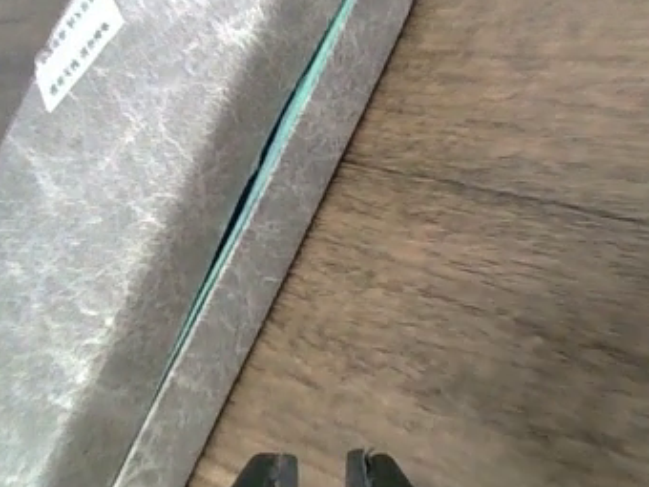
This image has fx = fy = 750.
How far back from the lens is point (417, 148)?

14.0 centimeters

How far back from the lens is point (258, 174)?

13.4 centimeters

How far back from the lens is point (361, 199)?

14.4 centimeters

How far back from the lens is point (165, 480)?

14.5 centimeters

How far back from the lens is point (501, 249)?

12.4 centimeters

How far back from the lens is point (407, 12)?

14.9 centimeters

